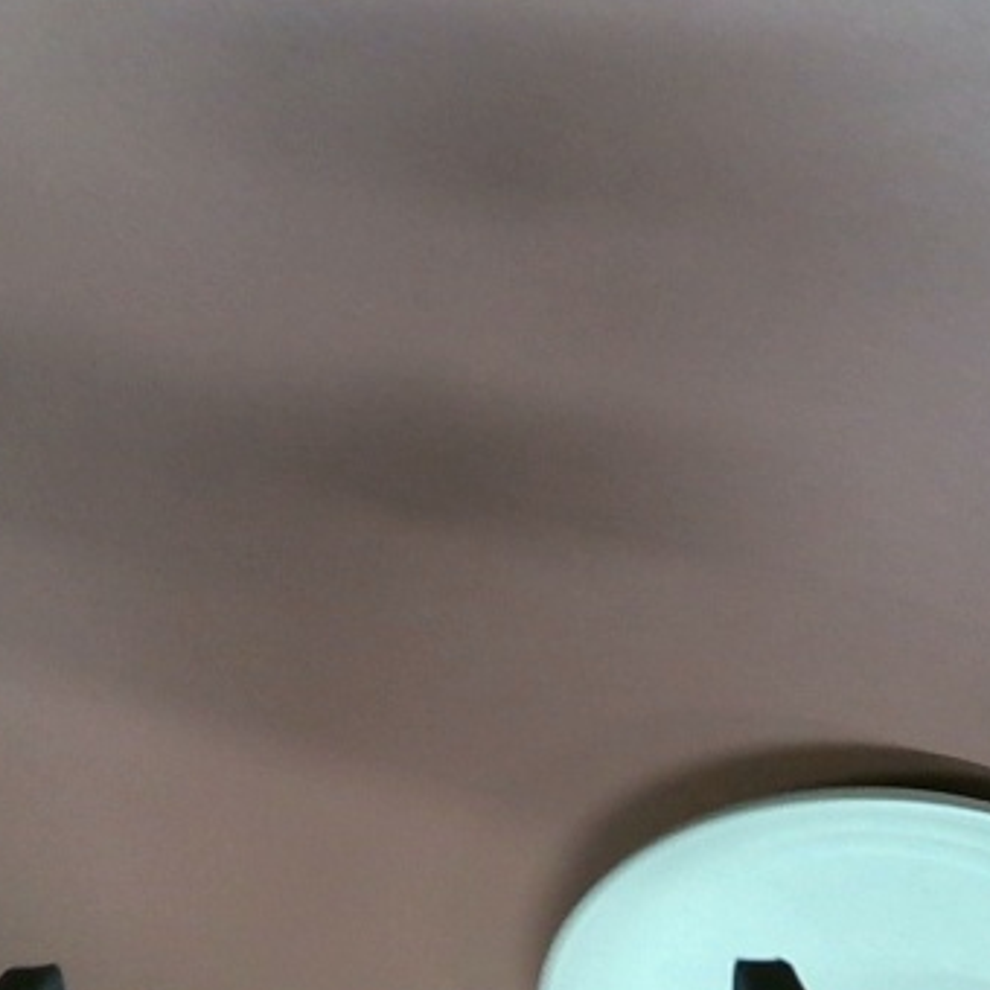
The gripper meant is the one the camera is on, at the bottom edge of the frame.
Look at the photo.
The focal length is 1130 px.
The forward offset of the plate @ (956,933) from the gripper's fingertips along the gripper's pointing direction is 16.7 cm.
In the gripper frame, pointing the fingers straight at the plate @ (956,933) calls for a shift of 15.8 cm right and 6.9 cm down.
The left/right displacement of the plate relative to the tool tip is 15.8 cm right.
